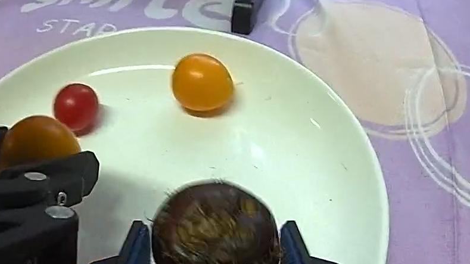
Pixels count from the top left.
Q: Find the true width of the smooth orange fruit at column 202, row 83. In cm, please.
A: 3.7
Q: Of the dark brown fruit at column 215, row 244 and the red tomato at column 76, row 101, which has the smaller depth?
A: dark brown fruit
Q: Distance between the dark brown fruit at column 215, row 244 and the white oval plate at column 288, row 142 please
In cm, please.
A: 11.9
